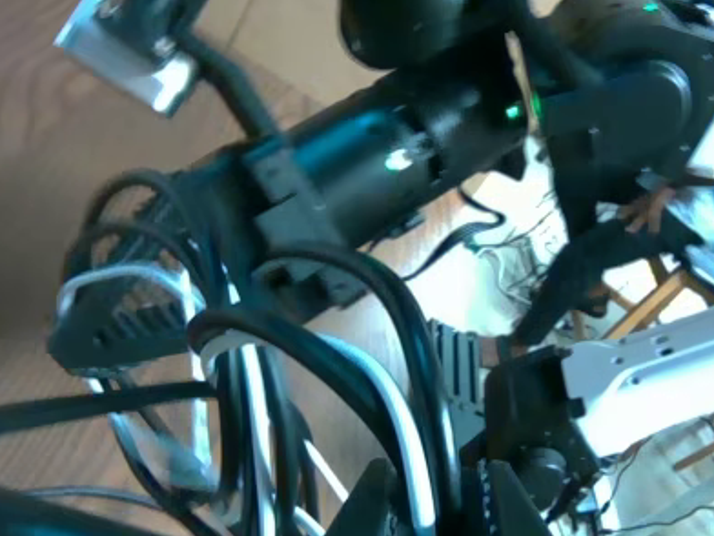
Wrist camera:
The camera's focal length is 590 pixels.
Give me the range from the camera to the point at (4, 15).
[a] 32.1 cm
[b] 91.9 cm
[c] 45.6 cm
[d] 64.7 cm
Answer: [d] 64.7 cm
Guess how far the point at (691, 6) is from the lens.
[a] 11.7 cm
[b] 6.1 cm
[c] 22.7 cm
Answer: [c] 22.7 cm
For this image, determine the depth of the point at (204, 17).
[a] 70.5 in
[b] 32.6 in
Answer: [b] 32.6 in
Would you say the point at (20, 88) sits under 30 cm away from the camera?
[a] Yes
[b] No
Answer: [b] No
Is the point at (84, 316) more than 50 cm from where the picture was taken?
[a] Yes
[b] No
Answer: [b] No
